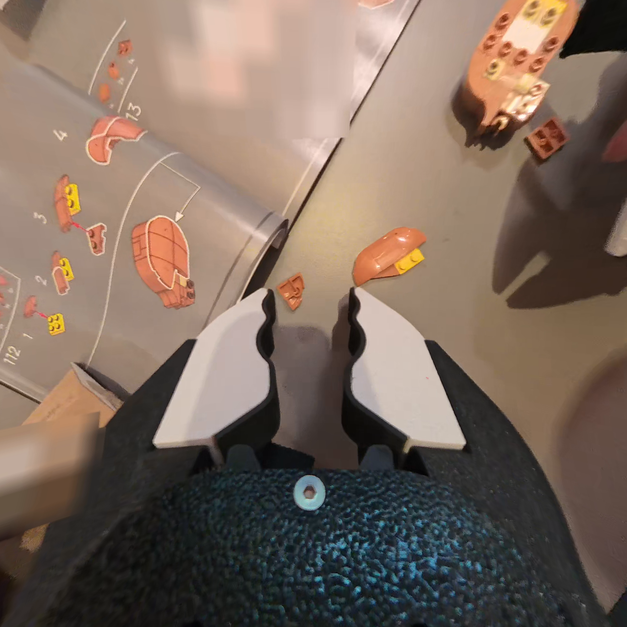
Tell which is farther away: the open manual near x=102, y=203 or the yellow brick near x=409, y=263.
the yellow brick
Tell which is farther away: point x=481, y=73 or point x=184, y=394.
point x=481, y=73
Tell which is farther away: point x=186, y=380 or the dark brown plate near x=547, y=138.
the dark brown plate near x=547, y=138
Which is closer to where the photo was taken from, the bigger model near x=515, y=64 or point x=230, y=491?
point x=230, y=491
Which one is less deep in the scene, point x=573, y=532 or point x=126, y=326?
point x=126, y=326
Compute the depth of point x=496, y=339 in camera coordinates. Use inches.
6 inches
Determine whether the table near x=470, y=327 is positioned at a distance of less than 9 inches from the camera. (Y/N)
Y
